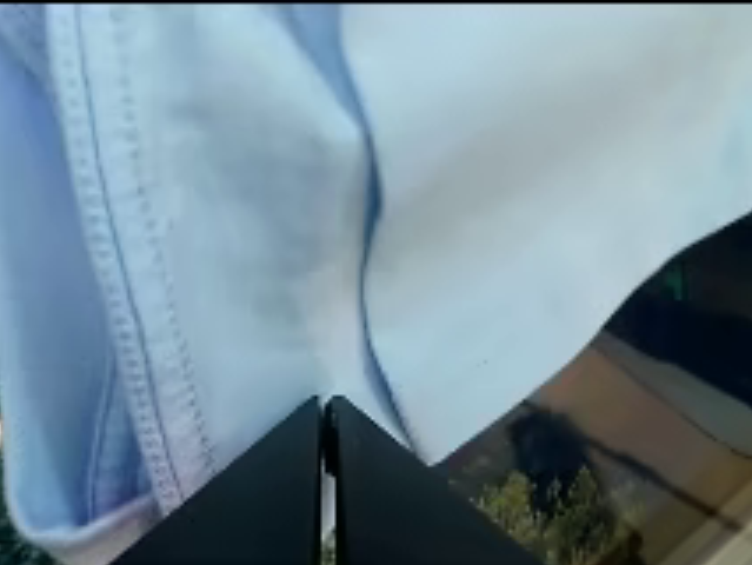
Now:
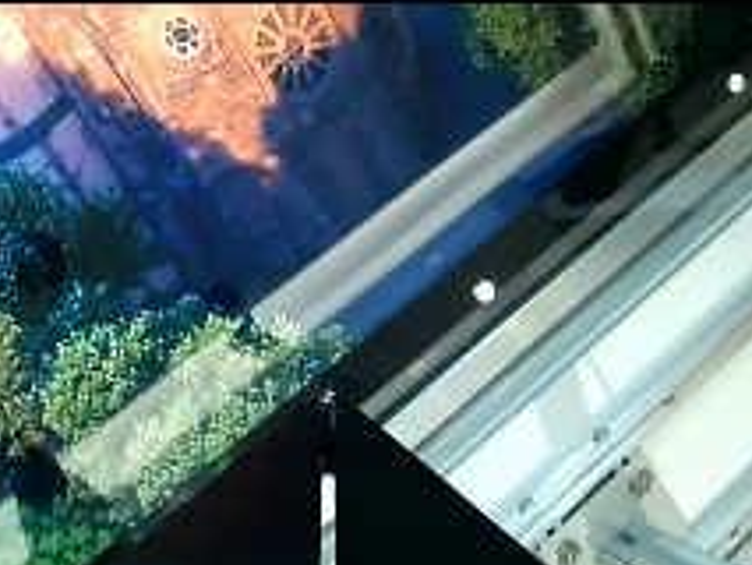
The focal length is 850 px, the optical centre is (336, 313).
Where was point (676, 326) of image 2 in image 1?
out of view
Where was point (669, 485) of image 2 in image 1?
out of view
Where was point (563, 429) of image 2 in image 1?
out of view
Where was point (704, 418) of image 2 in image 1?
out of view
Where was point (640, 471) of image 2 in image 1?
out of view
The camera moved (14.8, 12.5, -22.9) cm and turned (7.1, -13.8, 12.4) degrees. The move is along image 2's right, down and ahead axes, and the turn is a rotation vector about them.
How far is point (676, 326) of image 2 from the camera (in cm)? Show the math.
In image 1: out of view, so can't triangulate
Depth by eye ≈ 56.5 cm
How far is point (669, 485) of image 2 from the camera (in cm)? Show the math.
In image 1: out of view, so can't triangulate
Depth by eye ≈ 58.3 cm
